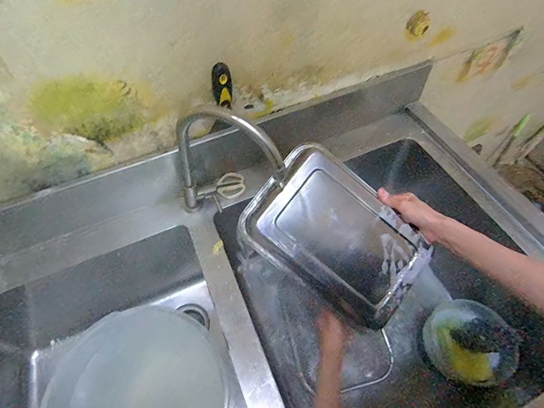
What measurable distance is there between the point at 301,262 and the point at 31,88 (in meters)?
0.441

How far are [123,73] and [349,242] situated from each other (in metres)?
0.418

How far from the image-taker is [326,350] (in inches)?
18.91

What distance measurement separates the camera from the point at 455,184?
652mm

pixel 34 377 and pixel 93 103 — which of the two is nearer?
pixel 93 103

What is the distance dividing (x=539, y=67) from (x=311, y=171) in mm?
920

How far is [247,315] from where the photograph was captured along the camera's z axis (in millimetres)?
511

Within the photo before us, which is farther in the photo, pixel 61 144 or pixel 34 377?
pixel 34 377

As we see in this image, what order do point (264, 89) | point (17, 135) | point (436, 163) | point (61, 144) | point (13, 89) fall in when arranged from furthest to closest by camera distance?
point (436, 163)
point (264, 89)
point (61, 144)
point (17, 135)
point (13, 89)

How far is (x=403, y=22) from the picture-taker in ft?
1.924

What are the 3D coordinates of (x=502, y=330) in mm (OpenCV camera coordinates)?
(440, 242, 585)

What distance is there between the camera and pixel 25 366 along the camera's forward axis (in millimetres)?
706

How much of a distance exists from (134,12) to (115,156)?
0.246 meters

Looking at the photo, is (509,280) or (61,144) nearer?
(509,280)

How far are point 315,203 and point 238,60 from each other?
26.5 cm

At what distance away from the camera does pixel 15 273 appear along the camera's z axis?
58.5 cm

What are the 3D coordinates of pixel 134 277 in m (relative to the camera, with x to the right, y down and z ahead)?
(-0.343, 0.185, 0.770)

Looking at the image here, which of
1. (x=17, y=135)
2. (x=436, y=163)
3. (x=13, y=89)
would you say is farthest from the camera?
(x=436, y=163)

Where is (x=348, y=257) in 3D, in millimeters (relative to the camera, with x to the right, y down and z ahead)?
(120, 85, 484)

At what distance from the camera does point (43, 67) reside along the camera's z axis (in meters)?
0.385

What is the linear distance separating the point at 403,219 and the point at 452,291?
379mm

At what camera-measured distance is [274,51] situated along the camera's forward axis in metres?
0.521

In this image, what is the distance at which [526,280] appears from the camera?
0.383m
